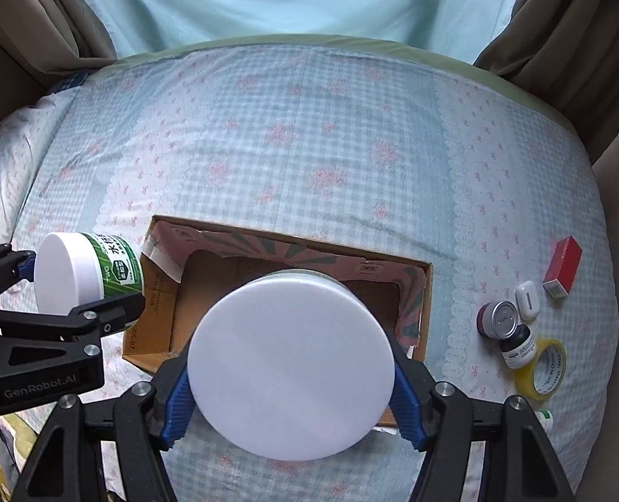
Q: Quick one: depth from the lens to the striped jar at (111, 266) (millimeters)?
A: Relative to the camera, the striped jar at (111, 266) sits at a depth of 131 millimeters.
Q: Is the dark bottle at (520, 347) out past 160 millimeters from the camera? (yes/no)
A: yes
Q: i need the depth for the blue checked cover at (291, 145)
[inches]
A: The distance from the camera to the blue checked cover at (291, 145) is 16.3 inches.
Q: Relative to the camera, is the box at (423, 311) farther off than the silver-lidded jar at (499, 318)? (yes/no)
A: no
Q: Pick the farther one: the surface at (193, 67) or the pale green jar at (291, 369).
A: Of the surface at (193, 67) and the pale green jar at (291, 369), the one with the larger depth is the surface at (193, 67).
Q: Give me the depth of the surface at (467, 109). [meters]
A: Relative to the camera, the surface at (467, 109) sits at a depth of 0.429 meters.
